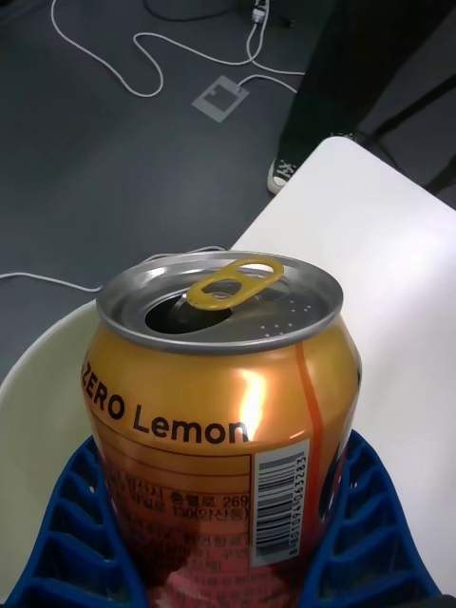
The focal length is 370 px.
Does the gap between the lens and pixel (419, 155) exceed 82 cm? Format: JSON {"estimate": true}
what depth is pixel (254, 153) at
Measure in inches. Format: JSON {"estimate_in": 58.1}
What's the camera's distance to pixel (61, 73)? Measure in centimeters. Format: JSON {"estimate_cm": 150.1}
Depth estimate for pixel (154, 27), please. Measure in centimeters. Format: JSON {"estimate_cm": 163.6}
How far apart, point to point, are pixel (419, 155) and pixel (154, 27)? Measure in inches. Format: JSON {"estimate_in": 50.4}
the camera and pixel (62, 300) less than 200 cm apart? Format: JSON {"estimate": true}
